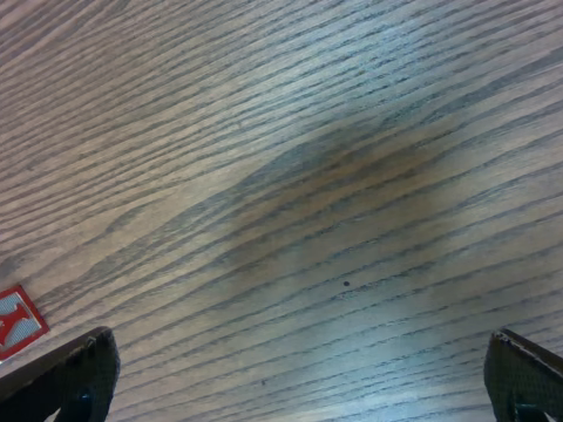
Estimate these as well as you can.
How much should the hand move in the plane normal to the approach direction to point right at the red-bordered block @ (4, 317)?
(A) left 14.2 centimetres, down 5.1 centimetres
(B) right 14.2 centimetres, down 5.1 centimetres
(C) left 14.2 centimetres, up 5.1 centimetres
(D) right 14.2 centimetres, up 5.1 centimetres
A

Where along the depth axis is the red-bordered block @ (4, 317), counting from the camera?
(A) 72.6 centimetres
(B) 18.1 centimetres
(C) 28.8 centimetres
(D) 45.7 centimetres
B

